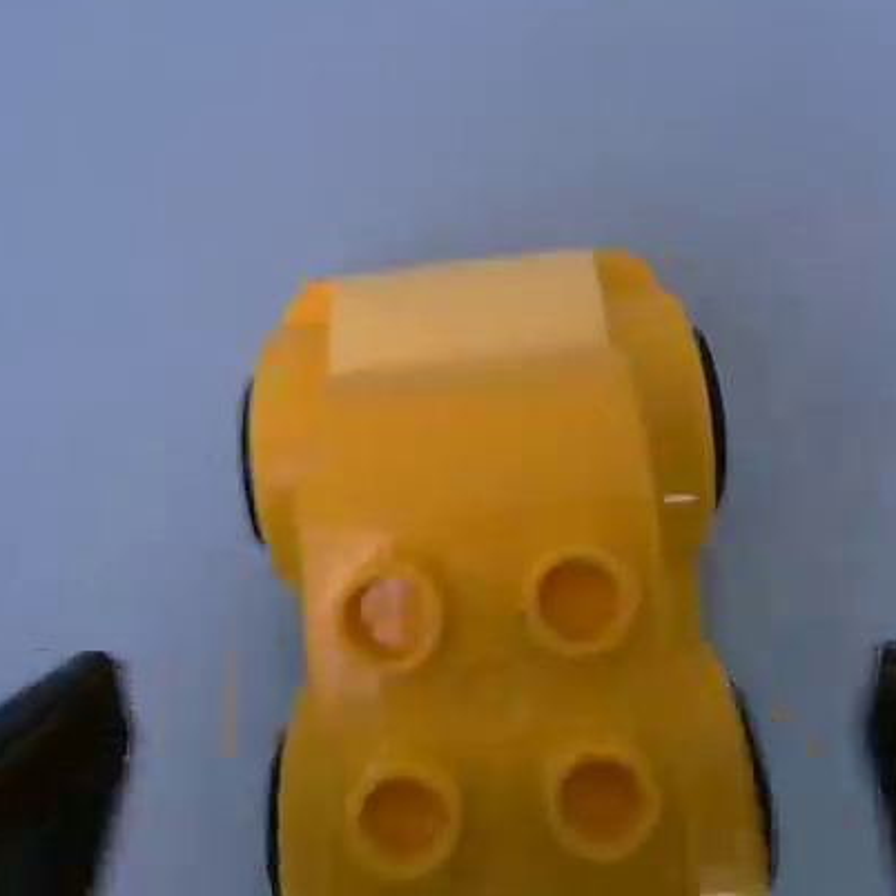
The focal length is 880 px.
Q: Report the depth value at the yellow taxi at pixel x=473, y=480. No need to be exact.
A: 9cm
Q: image from the wrist: is it up or down to get on the yellow taxi at pixel x=473, y=480
A: up
